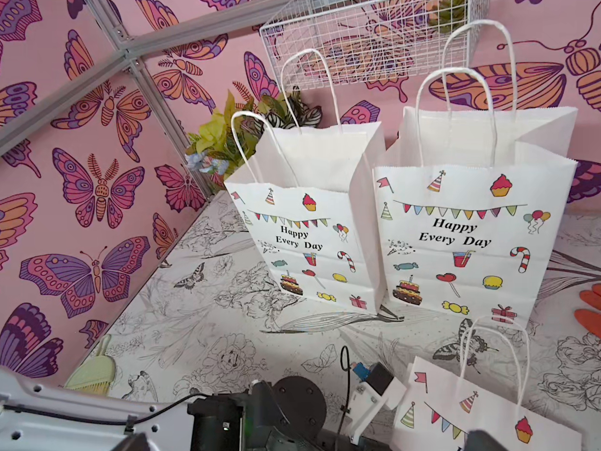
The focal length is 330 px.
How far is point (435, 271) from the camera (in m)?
0.492
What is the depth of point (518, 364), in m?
0.465
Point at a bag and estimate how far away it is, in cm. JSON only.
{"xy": [301, 193], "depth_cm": 43.2}
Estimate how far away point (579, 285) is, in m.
0.509
